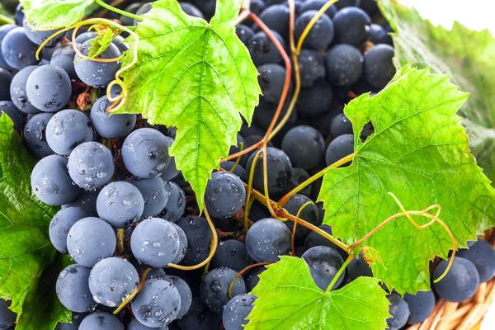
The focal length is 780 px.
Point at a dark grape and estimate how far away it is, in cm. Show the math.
Location: (456, 280)
Opposite edges: (435, 290), (477, 270)
Apparent size = √((477 − 435)² + (290 − 270)²) = 47 px
True size ≈ 1.8 cm
Depth = focal length × true size ÷ apparent size = 780 × 1.8 ÷ 47 = 29.9 cm
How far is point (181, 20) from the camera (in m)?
0.244
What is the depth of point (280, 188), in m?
0.286
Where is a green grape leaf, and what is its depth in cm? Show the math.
Location: (101, 42)
Opposite edges: (85, 59), (111, 29)
Apparent size = √((111 − 85)² + (59 − 29)²) = 40 px
True size ≈ 1.2 cm
Depth = focal length × true size ÷ apparent size = 780 × 1.2 ÷ 40 = 23.4 cm
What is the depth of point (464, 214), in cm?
27.1
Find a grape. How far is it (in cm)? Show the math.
Location: (112, 281)
Opposite edges: (93, 299), (131, 264)
Apparent size = √((131 − 93)² + (299 − 264)²) = 52 px
True size ≈ 1.5 cm
Depth = focal length × true size ÷ apparent size = 780 × 1.5 ÷ 52 = 22.5 cm
